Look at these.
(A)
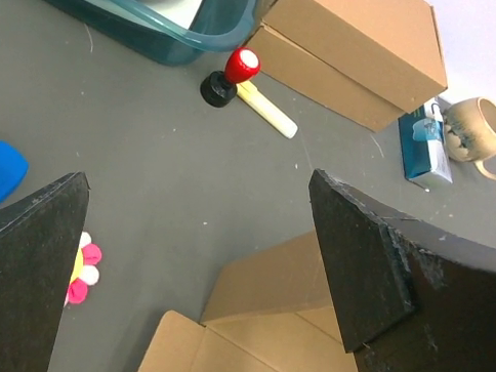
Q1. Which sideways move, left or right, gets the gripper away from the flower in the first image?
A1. right

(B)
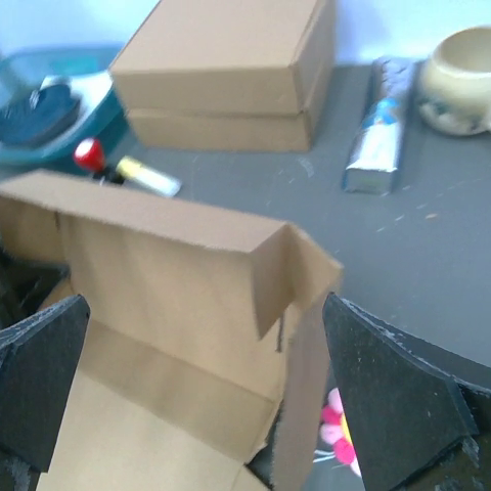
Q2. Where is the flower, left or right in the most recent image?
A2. right

